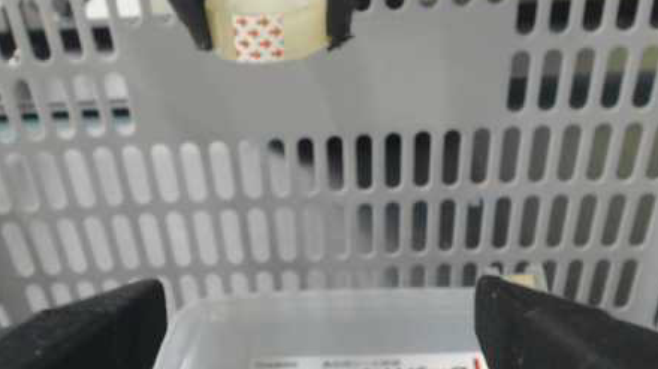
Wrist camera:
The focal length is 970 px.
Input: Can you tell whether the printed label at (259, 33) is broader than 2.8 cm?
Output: No
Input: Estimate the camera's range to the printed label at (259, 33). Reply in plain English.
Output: Looking through the camera, the printed label at (259, 33) is about 0.231 m away.
